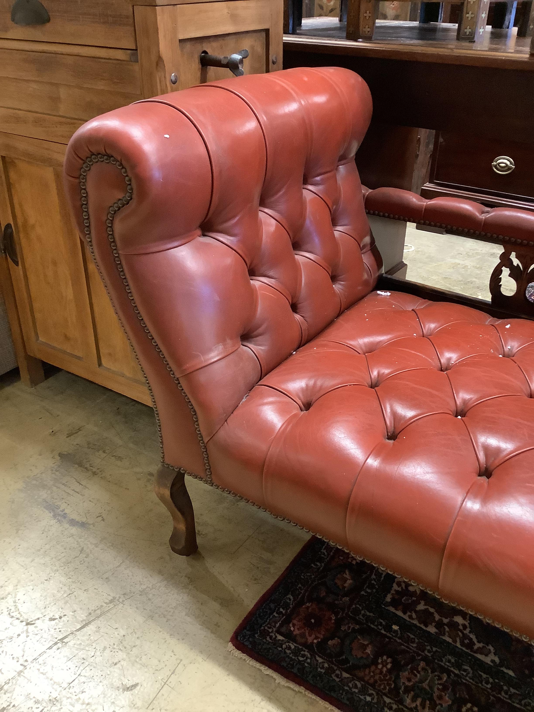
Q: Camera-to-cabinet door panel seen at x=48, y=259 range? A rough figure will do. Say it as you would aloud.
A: Two hundred eight centimetres
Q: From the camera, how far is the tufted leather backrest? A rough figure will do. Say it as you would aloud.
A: One hundred fifty-three centimetres
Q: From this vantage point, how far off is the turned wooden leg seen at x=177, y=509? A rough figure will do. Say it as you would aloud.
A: One hundred seventy-three centimetres
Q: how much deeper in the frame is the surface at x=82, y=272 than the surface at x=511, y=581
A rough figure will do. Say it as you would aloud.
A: Seventy-two centimetres
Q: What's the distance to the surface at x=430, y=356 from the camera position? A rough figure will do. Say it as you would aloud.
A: One hundred sixty-six centimetres
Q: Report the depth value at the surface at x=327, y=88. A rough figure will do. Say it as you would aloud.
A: One hundred seventy-three centimetres
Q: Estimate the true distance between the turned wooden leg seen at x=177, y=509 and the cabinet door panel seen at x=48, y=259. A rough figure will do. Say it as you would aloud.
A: Seventy-two centimetres
